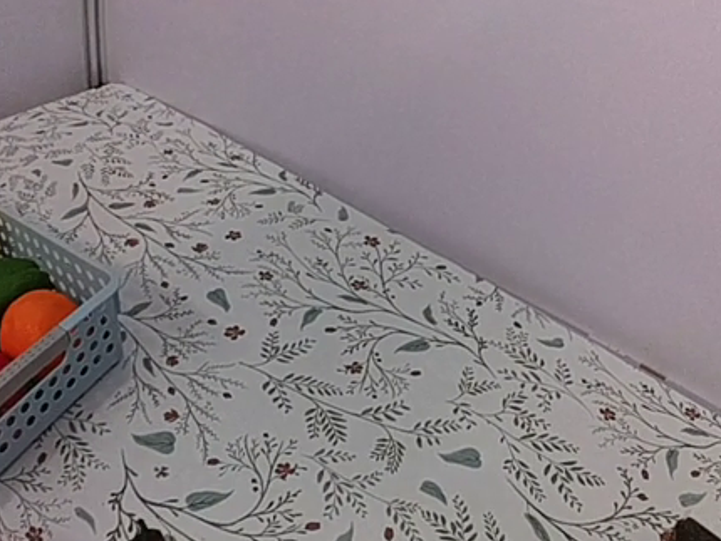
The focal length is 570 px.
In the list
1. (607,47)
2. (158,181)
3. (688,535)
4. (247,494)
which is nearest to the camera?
(688,535)

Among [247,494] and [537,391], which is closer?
[247,494]

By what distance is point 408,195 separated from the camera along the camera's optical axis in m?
0.619

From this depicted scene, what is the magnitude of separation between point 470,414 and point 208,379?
0.209 metres

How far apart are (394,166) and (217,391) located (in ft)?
1.032

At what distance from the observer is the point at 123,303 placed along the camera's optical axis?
491 millimetres

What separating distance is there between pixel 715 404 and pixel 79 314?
56.9cm

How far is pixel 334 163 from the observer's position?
0.667 metres

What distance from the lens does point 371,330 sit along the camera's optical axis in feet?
1.648

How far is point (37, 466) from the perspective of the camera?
0.350 meters

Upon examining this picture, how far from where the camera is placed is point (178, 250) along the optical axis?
22.00 inches

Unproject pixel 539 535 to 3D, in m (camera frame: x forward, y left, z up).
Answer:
(0.355, -0.121, -0.185)

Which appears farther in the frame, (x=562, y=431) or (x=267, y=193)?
(x=267, y=193)

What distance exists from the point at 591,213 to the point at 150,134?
587mm

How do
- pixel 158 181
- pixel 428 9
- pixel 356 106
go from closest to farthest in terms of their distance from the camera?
pixel 428 9 < pixel 356 106 < pixel 158 181

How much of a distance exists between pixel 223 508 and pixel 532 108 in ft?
1.361

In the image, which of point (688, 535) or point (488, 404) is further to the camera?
point (488, 404)

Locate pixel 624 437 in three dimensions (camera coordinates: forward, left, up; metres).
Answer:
(0.428, -0.219, -0.141)

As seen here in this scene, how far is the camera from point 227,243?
1.895ft

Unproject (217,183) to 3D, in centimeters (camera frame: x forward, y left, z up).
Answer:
(66.7, 17.2, 10.4)

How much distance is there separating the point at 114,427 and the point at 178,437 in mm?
50

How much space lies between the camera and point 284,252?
576 millimetres

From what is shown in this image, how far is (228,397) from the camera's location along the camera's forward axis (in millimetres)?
427
